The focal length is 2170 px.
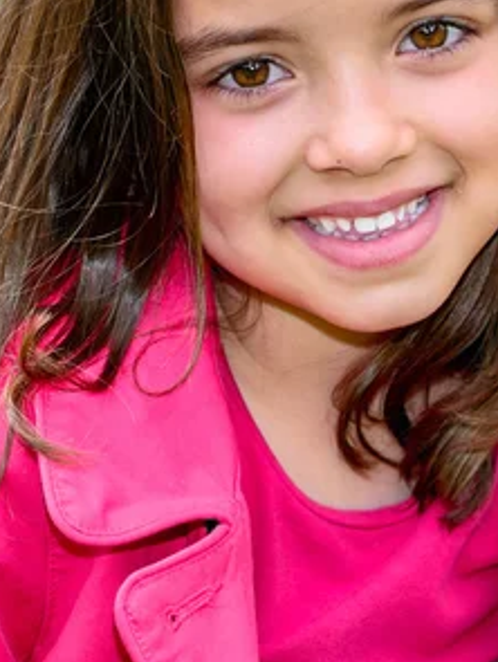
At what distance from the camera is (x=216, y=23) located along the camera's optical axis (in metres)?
1.44

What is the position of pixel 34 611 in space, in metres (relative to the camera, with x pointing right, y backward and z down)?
(-0.15, -1.55, 0.20)

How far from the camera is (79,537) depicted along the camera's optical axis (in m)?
1.46

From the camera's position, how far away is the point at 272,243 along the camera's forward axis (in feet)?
5.02

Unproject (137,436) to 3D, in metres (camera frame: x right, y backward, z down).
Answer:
(-0.08, -1.52, 0.07)

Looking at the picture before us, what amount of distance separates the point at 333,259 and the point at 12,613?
0.34 m

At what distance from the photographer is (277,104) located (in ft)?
4.80

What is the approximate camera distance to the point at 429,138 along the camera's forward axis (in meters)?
1.50

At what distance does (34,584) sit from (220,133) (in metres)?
0.34

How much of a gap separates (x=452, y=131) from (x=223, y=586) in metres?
0.35

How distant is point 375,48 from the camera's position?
1445 mm

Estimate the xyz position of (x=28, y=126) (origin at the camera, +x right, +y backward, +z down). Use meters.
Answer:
(-0.16, -1.57, -0.15)

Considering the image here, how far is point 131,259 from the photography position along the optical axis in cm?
159

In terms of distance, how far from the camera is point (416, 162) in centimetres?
151

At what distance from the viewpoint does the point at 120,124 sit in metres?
1.54

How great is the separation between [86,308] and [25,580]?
0.20 meters

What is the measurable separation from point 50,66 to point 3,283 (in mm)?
162

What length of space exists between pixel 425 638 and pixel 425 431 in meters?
0.17
